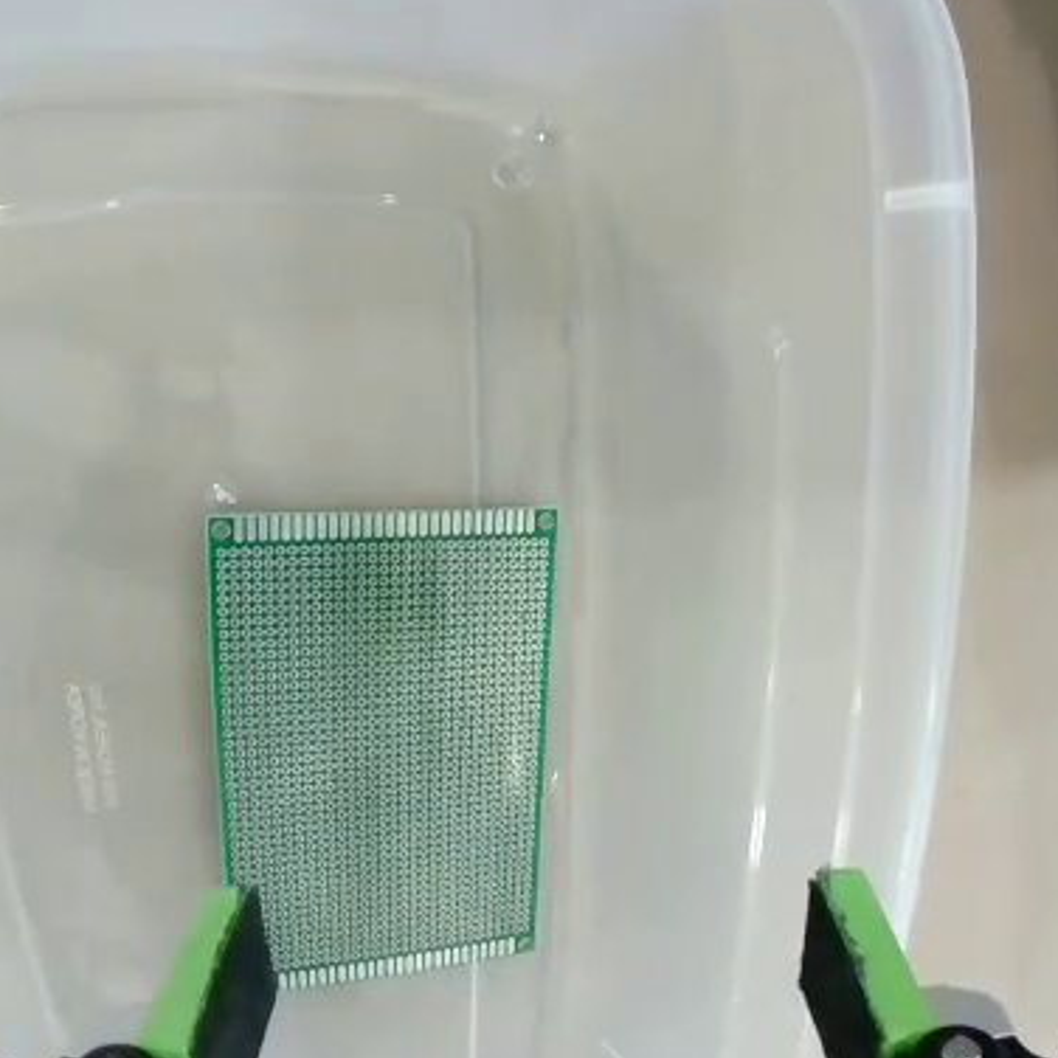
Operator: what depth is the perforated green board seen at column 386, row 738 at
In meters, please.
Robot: 0.236m.
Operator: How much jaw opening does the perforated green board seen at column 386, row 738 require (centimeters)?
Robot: 8.1cm.
